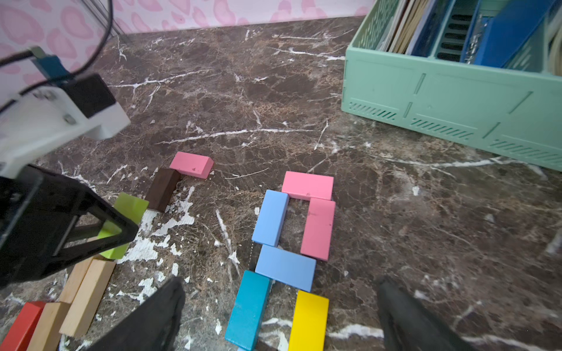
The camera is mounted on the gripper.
1. 2 centimetres forward along the gripper axis — would that still leave it short of the teal block at x=244, y=322?
yep
2. If the end effector travels 13 centimetres straight along where it's pointed, does it stop short of the yellow block at x=311, y=309?
nope
3. How far in front of the tool tip does the pink block at x=315, y=247 sit along the tool axis, ignoring sideways offset (centimeters)? A rough figure will do. Write numbers in words.
nine centimetres
